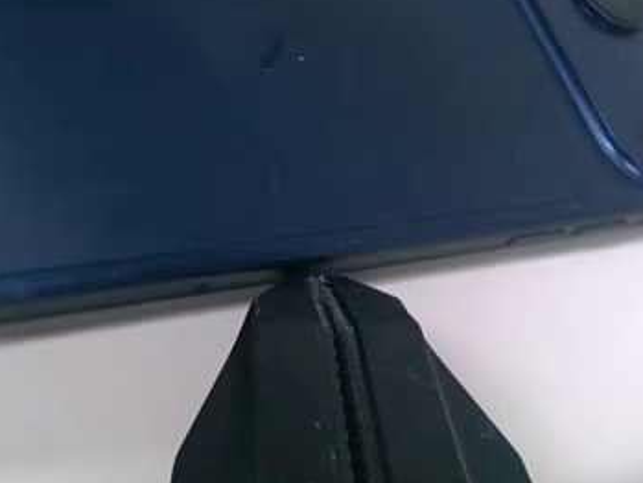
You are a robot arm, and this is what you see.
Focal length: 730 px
Q: Tell me the distance from the camera to the point at x=573, y=70.
Options: 40 millimeters | 126 millimeters | 223 millimeters | 71 millimeters
A: 126 millimeters
Q: Tell me the distance from the camera to the point at x=231, y=122.
Options: 66 millimeters | 45 millimeters | 98 millimeters
A: 98 millimeters
Q: Tell me the distance from the camera to the point at x=155, y=142.
Options: 94 millimeters | 50 millimeters
A: 94 millimeters
Q: Tell me the distance from the camera to the point at x=262, y=332.
Options: 74 millimeters | 119 millimeters
A: 74 millimeters
Q: Tell me the distance from the camera to the point at x=43, y=153.
Options: 29 millimeters | 88 millimeters | 42 millimeters | 61 millimeters
A: 88 millimeters
Q: Tell me the distance from the camera to the point at x=0, y=351.
Options: 261 millimeters | 148 millimeters | 84 millimeters | 48 millimeters
A: 84 millimeters
Q: How far is the point at x=573, y=70 away from the point at x=231, y=122?
Options: 33 millimeters | 117 millimeters | 62 millimeters | 219 millimeters
A: 62 millimeters
